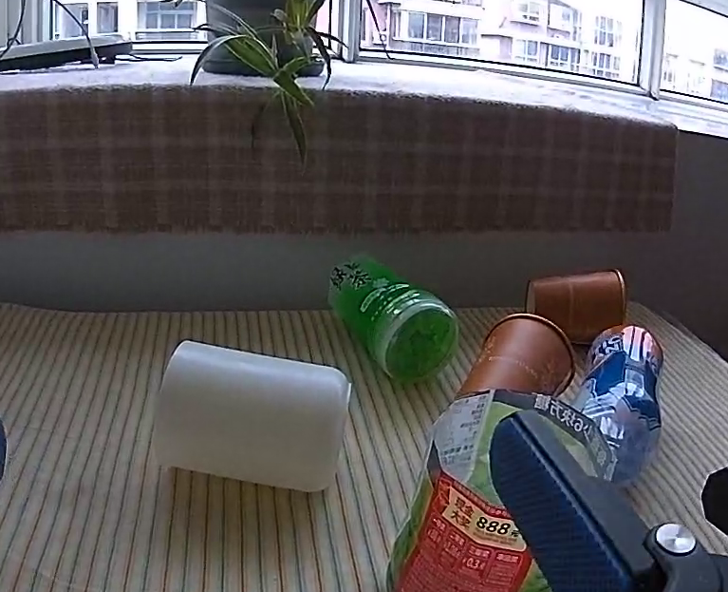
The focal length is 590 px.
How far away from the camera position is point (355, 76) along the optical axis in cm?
62.1

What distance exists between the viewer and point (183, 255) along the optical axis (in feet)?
1.711

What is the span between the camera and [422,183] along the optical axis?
21.79 inches

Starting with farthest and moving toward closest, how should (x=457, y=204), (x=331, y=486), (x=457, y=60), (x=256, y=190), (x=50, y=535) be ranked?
(x=457, y=60)
(x=457, y=204)
(x=256, y=190)
(x=331, y=486)
(x=50, y=535)

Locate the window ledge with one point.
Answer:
[115,74]

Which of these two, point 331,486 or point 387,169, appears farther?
point 387,169

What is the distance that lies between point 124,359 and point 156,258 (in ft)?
0.430

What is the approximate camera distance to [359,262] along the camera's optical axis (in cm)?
49.2

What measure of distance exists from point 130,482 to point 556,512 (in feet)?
0.902

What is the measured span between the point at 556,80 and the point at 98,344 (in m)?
1.327

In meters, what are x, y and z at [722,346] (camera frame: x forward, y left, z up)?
(0.794, -0.571, -0.088)

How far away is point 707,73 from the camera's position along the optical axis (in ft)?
4.988

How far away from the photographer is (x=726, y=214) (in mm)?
689

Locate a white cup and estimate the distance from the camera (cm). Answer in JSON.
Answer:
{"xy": [252, 427], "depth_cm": 28.8}

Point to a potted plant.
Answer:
(261,7)

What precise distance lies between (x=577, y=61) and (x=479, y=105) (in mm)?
1087

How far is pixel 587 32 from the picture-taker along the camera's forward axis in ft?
4.552

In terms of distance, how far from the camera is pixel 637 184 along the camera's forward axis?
620 millimetres

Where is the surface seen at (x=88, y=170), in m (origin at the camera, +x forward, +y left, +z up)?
(0.467, 0.241, 0.110)

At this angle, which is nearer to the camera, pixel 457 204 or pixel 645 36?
pixel 457 204
